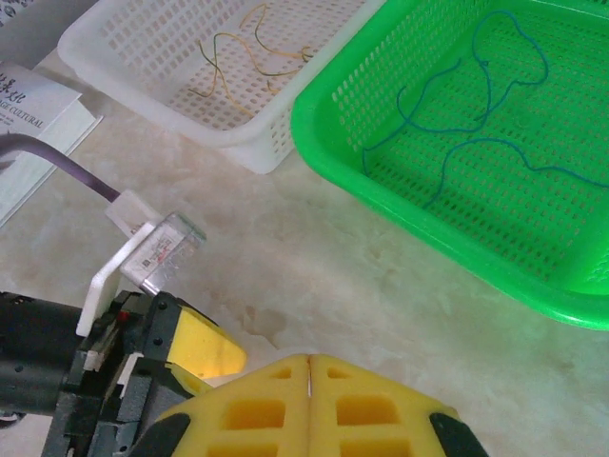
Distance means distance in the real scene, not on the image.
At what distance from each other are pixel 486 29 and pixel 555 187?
197mm

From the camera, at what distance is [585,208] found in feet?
0.966

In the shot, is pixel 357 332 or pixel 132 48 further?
pixel 132 48

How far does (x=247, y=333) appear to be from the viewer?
0.306 metres

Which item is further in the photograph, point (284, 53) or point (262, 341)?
point (284, 53)

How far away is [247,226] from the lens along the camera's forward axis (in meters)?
0.351

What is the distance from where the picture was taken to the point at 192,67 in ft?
1.474

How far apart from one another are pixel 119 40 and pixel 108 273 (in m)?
0.323

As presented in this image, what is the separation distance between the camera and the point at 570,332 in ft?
0.863

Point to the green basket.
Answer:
(333, 143)

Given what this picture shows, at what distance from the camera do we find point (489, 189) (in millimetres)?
316

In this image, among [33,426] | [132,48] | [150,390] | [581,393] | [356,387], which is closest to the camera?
[356,387]

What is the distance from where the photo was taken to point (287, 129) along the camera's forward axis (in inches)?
12.76

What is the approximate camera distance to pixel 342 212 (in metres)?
0.339

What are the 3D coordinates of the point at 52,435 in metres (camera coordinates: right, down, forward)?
(-0.108, 0.087, 0.159)

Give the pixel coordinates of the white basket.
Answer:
(124, 71)

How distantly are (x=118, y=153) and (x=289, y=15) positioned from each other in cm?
26.8

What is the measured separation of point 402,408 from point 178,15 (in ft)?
1.584

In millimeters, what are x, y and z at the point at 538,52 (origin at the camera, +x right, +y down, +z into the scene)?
(233, -179, 370)
